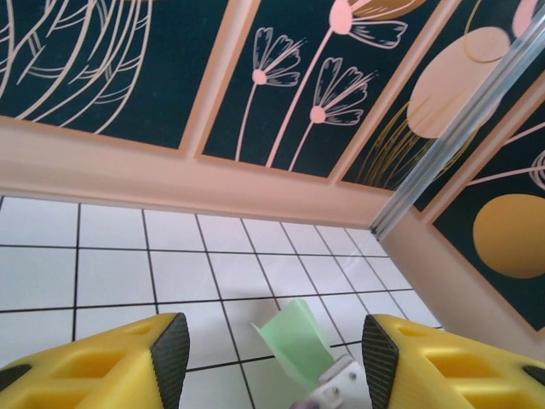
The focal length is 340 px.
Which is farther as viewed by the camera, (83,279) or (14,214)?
(14,214)

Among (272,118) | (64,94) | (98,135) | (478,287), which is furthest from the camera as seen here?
(478,287)

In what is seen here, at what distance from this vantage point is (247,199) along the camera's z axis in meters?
0.730

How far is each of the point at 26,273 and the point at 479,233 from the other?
0.859 meters

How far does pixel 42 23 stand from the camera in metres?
0.409

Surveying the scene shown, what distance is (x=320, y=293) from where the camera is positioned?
636 millimetres

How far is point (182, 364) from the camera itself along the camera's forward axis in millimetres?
91

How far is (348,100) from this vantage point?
2.142ft

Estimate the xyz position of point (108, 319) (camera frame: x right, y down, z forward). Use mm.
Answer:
(-206, 143, 424)

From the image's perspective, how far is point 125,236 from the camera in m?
0.537

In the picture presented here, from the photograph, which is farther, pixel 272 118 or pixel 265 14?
pixel 272 118

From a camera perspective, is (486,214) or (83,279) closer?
(83,279)

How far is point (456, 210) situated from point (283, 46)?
579 mm

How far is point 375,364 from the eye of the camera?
0.084 metres

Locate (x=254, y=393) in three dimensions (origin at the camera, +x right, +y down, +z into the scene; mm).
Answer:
(-22, 240, 431)

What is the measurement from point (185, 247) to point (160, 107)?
0.232 metres

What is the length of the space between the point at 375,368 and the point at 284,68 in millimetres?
550

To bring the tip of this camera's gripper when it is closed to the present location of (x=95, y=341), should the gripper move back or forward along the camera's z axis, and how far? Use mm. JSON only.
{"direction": "back", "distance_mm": 21}

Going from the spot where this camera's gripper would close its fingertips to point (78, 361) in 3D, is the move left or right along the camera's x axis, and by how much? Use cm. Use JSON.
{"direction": "left", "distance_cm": 4.1}

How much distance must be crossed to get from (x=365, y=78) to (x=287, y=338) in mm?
485

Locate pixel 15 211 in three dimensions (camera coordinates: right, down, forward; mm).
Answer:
(-369, 8, 482)

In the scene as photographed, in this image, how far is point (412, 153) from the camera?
2.744 feet

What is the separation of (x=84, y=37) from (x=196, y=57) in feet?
0.481

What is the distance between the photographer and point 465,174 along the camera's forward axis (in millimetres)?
807

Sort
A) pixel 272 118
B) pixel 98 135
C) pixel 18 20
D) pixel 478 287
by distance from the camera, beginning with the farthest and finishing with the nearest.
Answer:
pixel 478 287 > pixel 272 118 > pixel 98 135 > pixel 18 20

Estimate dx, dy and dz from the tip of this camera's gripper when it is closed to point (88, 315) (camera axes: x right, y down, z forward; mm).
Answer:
(-229, 101, 322)

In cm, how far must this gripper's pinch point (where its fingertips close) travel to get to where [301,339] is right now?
35.3
